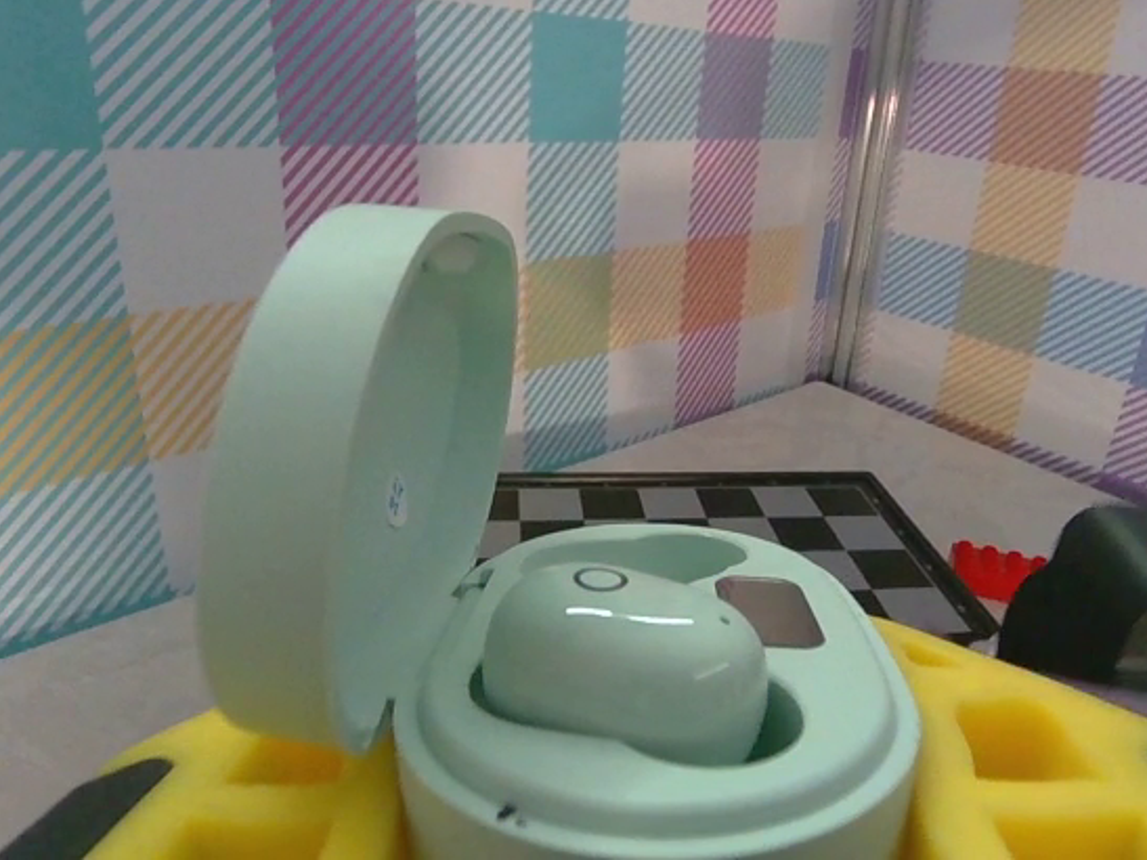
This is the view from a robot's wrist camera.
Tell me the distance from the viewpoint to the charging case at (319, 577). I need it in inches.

2.0

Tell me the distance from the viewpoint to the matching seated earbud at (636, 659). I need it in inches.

2.3

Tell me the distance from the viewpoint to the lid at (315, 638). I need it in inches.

2.0

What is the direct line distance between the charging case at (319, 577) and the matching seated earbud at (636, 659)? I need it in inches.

0.9

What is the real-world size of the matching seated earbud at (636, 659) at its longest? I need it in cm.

2.2

